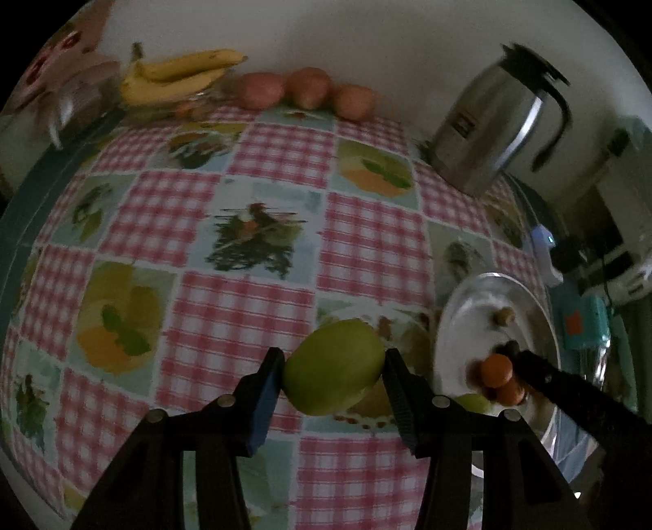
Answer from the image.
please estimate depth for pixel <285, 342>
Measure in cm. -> 19.9 cm
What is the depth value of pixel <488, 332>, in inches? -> 9.7 in
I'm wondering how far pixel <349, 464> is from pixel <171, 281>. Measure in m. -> 0.221 m
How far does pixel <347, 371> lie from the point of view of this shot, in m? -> 0.099 m
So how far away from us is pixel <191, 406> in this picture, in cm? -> 15.9 cm
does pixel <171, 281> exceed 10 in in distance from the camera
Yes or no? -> no
